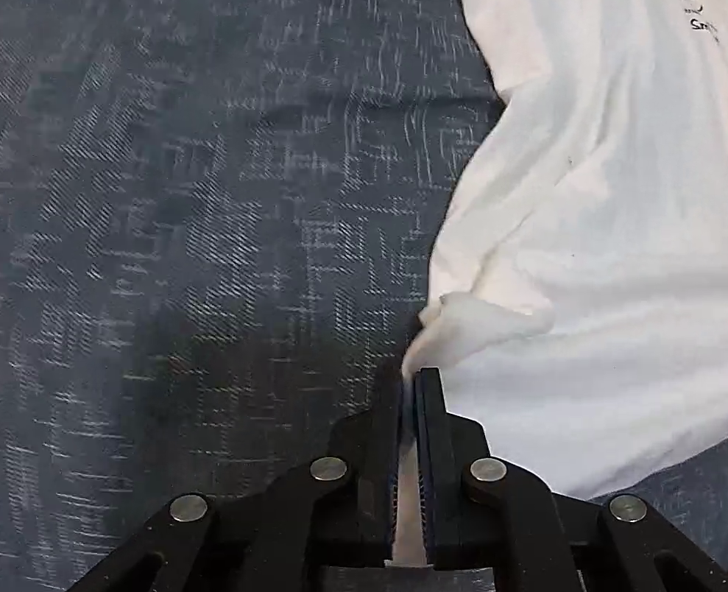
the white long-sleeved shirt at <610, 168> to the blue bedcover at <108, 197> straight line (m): 0.229
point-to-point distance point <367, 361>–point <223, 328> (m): 0.051
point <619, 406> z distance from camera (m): 0.176
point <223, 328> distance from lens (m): 0.145
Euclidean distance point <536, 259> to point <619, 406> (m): 0.079
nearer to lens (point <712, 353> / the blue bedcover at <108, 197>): blue bedcover at <108, 197>
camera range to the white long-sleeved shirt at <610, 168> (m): 0.203
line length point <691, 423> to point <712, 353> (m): 0.044
